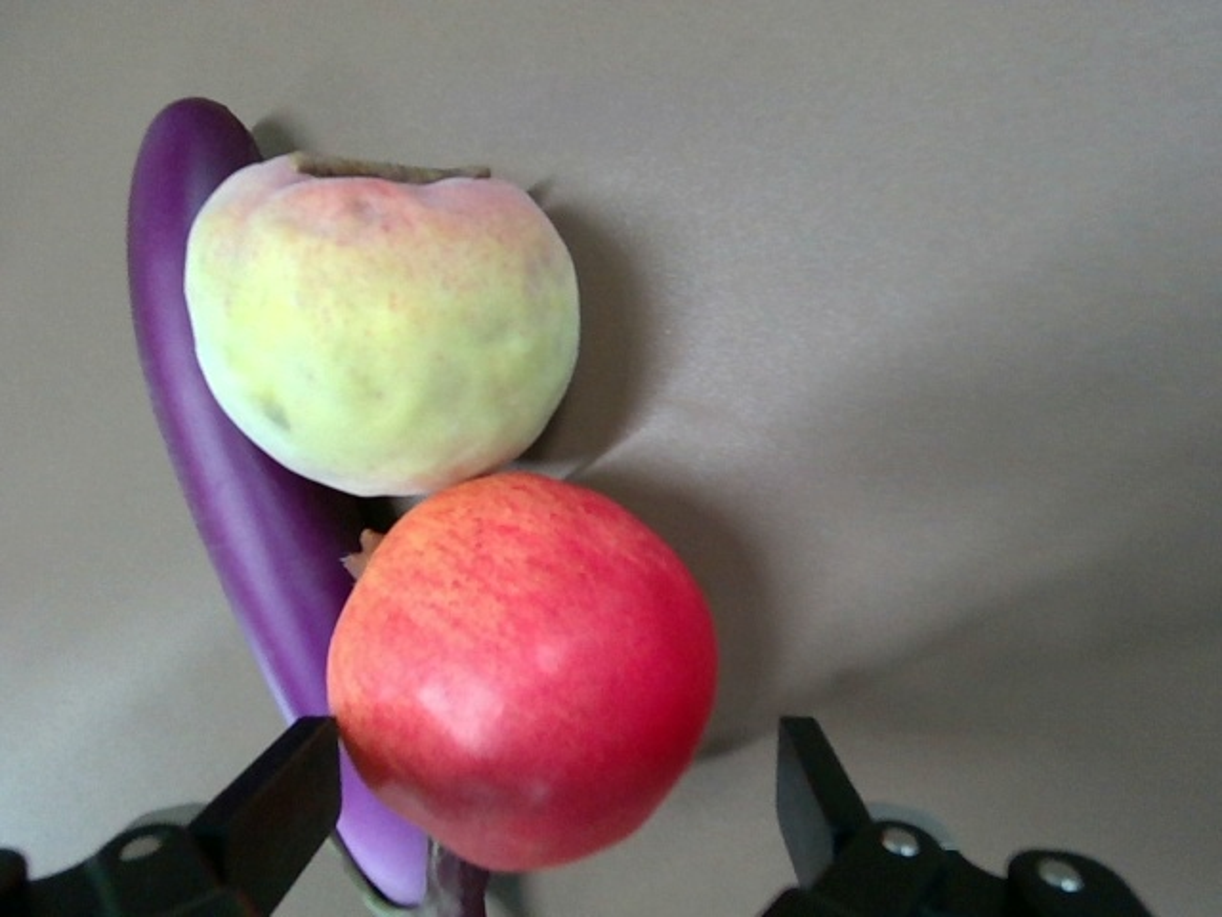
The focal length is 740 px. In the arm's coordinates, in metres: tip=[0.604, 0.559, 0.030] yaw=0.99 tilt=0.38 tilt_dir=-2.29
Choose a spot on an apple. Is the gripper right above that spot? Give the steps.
Apple: pixel (526, 669)
Going straight down, the gripper lands at: (567, 730)
Gap right in the image ≈ 0.008 m, after correcting for the viewing angle (in raw pixels, the point is left of the landing spot)
Gap up in the image ≈ 0.027 m
Image right, in the arm's axes = (cos(yaw), sin(yaw)) = (cos(0.99), sin(0.99)) = (0.549, 0.836)
Image up, in the arm's axes = (-sin(yaw), cos(yaw)) = (-0.836, 0.549)
Move = gap right · image right + gap up · image up = 0.008 · (0.549, 0.836) + 0.027 · (-0.836, 0.549) = (-0.018, 0.022) m
Target = tip + move = (0.604, 0.559) + (-0.018, 0.022) = (0.586, 0.581) m
Length of the move = √((-0.018)² + 0.022²) = 0.028 m
Lined up (within 0.02 m)? 0.028 ≥ 0.02, so no
